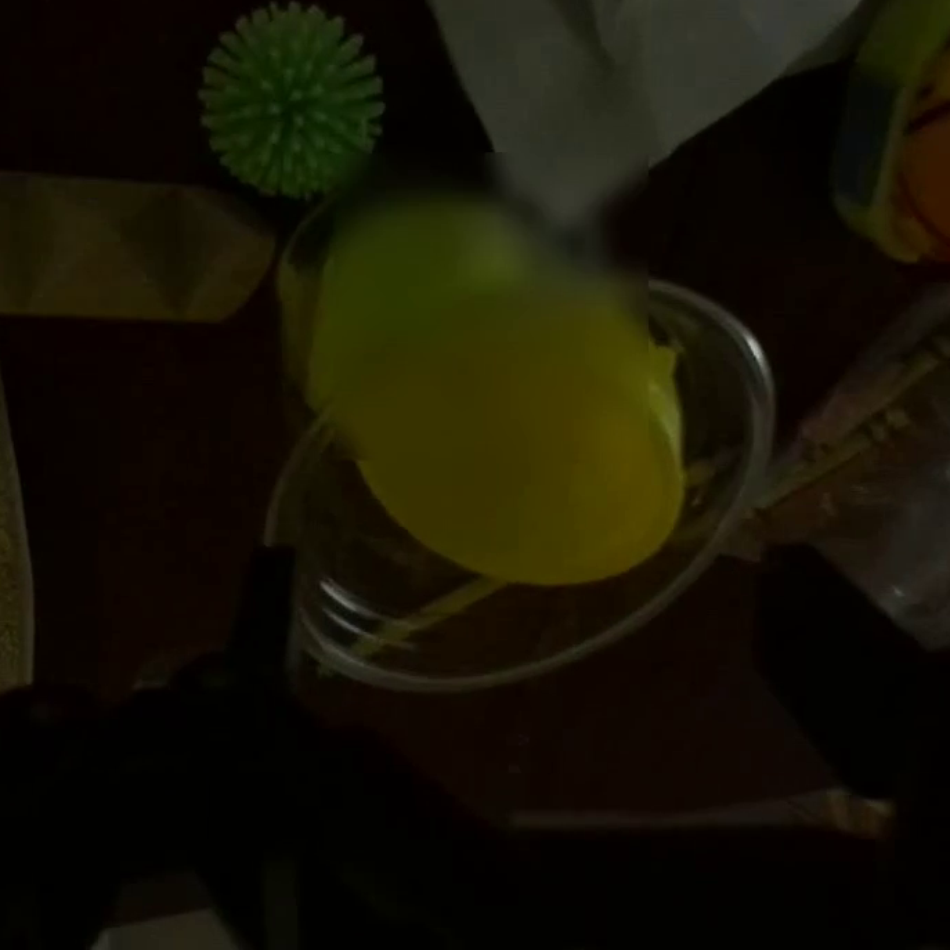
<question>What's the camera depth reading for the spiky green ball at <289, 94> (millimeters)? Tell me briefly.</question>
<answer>Its depth is about 219 millimeters.</answer>
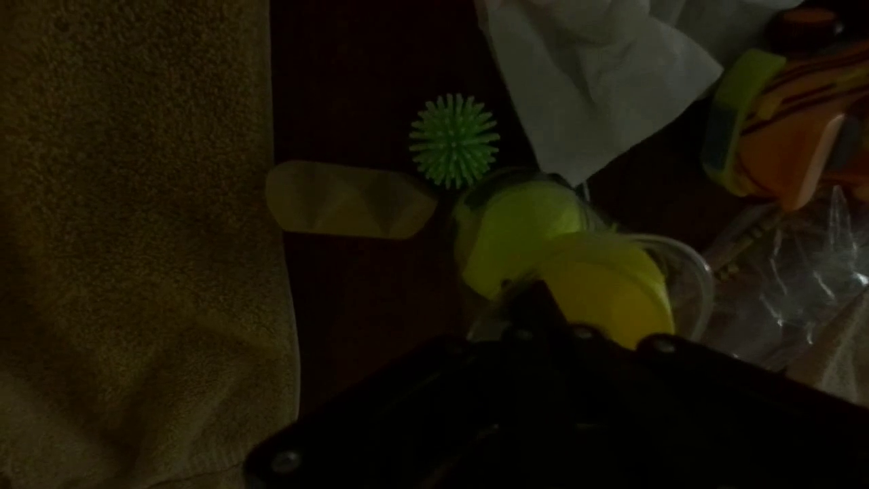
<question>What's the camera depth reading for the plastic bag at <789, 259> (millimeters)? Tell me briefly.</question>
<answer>Its depth is about 314 millimeters.</answer>
